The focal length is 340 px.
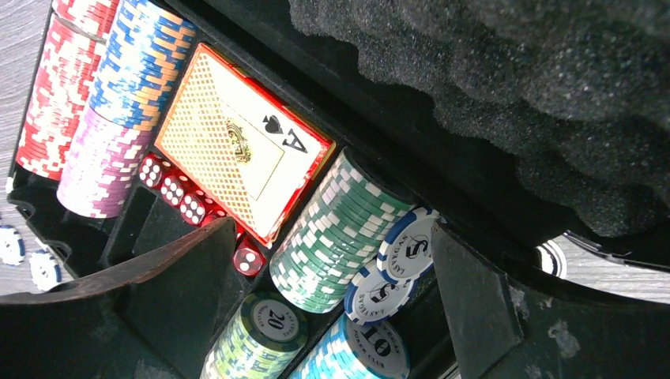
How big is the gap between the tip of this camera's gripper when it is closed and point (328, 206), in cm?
1.4

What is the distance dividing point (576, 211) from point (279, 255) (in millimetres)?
116

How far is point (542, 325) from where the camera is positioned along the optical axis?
0.070 metres

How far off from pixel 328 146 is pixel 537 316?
0.350 feet

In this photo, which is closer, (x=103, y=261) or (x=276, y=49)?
(x=276, y=49)

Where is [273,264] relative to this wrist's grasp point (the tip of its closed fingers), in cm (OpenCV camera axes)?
(-2.6, 1.8, 1.0)

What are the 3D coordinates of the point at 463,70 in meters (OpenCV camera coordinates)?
(0.033, -0.031, 0.089)

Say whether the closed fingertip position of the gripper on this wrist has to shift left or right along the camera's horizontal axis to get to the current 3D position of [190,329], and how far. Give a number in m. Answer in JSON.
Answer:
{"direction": "left", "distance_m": 0.044}

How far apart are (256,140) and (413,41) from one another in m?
0.095

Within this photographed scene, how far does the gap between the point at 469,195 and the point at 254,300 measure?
0.410 feet

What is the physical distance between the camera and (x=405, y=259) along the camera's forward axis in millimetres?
147

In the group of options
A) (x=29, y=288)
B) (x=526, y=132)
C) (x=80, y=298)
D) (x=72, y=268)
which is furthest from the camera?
(x=29, y=288)

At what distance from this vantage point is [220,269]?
13.6 centimetres

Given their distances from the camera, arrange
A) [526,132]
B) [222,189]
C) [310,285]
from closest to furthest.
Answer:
[526,132] → [310,285] → [222,189]

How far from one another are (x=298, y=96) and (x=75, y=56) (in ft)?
0.474

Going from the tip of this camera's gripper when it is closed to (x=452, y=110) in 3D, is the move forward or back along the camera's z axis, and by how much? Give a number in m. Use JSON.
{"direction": "back", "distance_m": 0.034}

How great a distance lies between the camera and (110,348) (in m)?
0.070

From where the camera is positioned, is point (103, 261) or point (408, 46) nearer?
point (408, 46)

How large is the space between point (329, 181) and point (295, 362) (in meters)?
0.103

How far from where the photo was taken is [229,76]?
0.555 feet

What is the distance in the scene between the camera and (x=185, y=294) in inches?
4.13

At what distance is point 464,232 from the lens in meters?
0.125

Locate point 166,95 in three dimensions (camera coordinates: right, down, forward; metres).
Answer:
(-0.095, -0.053, 0.190)

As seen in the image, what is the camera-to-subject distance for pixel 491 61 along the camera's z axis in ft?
0.268

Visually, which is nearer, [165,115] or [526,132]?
[526,132]

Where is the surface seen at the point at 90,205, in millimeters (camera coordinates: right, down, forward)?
(-150, 9, 206)

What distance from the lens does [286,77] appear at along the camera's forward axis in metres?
0.144
